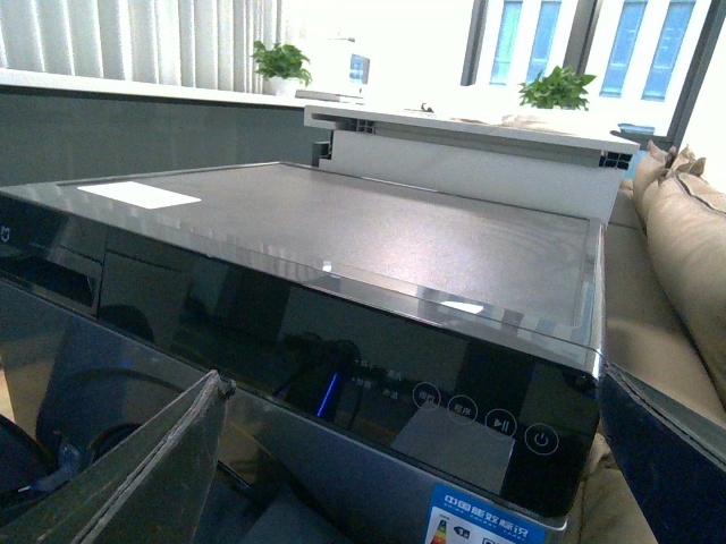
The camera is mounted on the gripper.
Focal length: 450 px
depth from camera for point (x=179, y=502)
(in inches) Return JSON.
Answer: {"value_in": 3.3}
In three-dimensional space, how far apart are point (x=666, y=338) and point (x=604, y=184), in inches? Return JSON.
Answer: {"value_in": 10.3}
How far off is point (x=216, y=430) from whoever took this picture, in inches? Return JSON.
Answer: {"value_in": 3.9}
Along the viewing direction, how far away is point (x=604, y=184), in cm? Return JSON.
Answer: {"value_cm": 70.9}
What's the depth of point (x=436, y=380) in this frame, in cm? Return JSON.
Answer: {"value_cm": 27.9}
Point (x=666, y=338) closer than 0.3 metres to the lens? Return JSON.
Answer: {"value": false}
